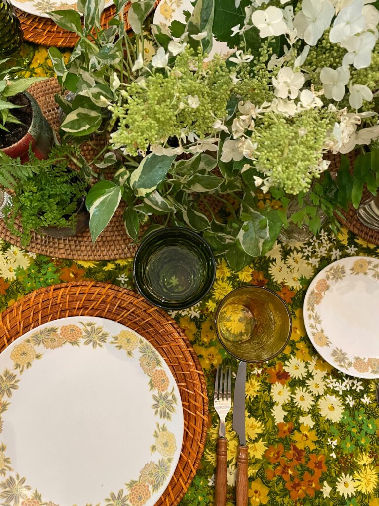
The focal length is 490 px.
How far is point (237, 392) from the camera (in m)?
0.631
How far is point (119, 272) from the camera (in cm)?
64.1
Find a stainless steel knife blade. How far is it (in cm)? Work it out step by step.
Location: (240, 402)
Edge pixels: (240, 362), (240, 443)
Size in the image = 443 - 362 = 81 px
Actual size ≈ 10.3 cm
Depth = focal length × actual size / size in the image = 490 × 10.3 / 81 = 62.3 cm
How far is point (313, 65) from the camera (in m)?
0.431
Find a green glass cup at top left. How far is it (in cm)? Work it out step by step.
Location: (174, 268)
Edge pixels: (173, 310), (175, 227)
Size in the image = √((175 - 173)² + (310 - 227)²) = 83 px
Actual size ≈ 10.3 cm
Depth = focal length × actual size / size in the image = 490 × 10.3 / 83 = 60.8 cm
